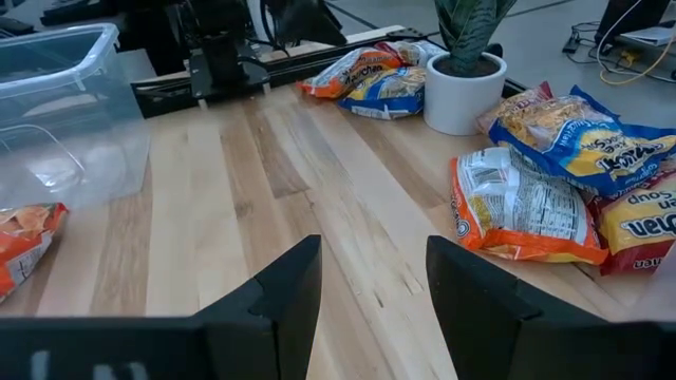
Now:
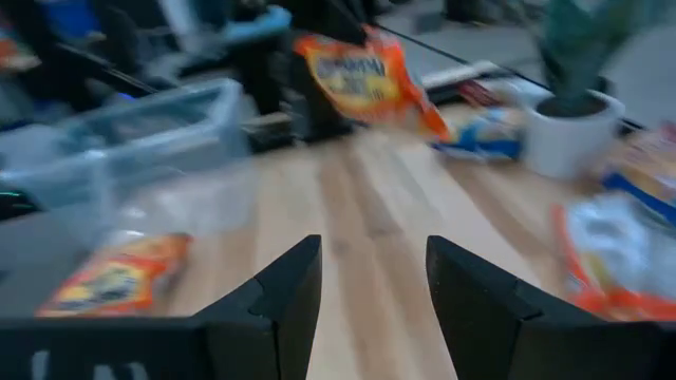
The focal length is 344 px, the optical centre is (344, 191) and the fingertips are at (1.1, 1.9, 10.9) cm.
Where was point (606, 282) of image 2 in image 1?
[489, 224]
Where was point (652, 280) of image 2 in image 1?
[523, 218]
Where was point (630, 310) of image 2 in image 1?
[506, 248]
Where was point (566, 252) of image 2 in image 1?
[458, 201]
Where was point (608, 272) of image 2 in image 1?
[491, 215]
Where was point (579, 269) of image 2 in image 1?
[468, 215]
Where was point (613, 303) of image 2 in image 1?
[492, 242]
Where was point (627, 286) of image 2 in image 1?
[505, 226]
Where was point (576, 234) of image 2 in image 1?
[466, 183]
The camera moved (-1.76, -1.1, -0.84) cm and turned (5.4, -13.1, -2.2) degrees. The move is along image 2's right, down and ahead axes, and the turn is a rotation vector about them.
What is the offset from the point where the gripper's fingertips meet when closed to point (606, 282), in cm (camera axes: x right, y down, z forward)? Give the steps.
Match in image 1: (489, 224)
Lens distortion: small, but the parallax is too slight for a reliable depth
Depth ~ 25.6 cm
Right of the camera ~ 19.8 cm
Down from the camera ~ 6.9 cm
From the fingertips = (right, down, depth) - fingertips = (19.8, 6.9, 25.6) - (1.1, 1.9, 10.9) = (18.7, 5.0, 14.7) cm
Between the fingers? no
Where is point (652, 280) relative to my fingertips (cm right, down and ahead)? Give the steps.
Match in image 1: (523, 218)
Lens distortion: small, but the parallax is too slight for a reliable depth
Depth ~ 25.0 cm
Right of the camera ~ 22.7 cm
Down from the camera ~ 6.6 cm
From the fingertips = (right, down, depth) - fingertips = (22.7, 6.6, 25.0) - (1.1, 1.9, 10.9) = (21.6, 4.7, 14.1) cm
Between the fingers? no
